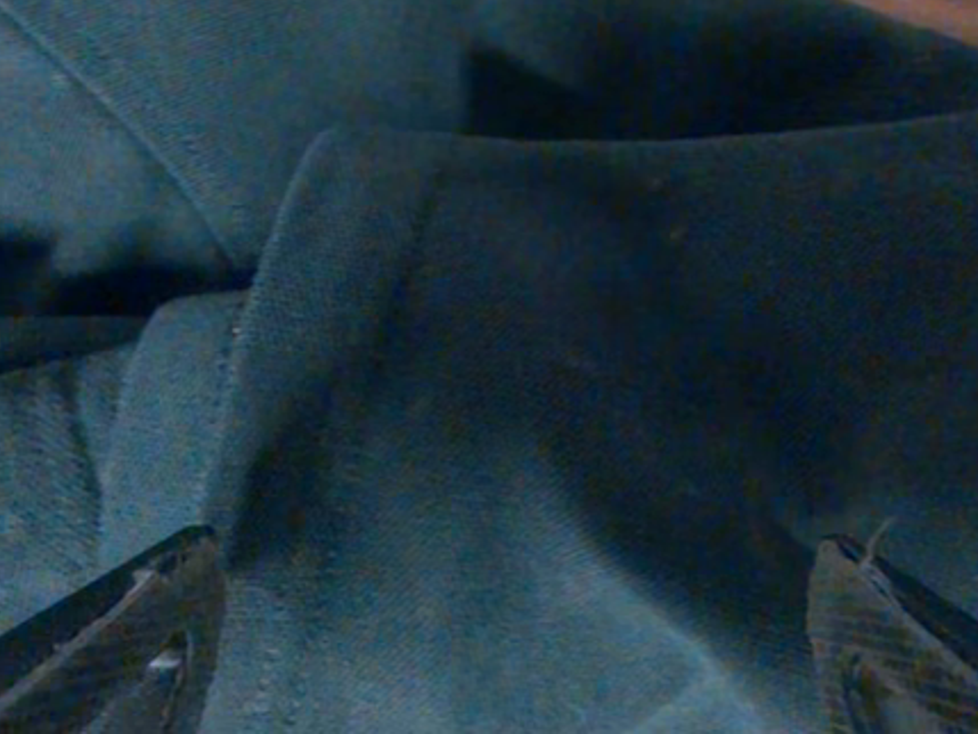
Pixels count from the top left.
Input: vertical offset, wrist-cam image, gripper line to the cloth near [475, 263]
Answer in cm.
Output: Offset is 3.2 centimetres up.
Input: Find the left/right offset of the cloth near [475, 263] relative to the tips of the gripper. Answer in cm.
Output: It's 0.6 centimetres to the left.
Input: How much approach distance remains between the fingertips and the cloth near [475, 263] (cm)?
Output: 3.4 centimetres or so.
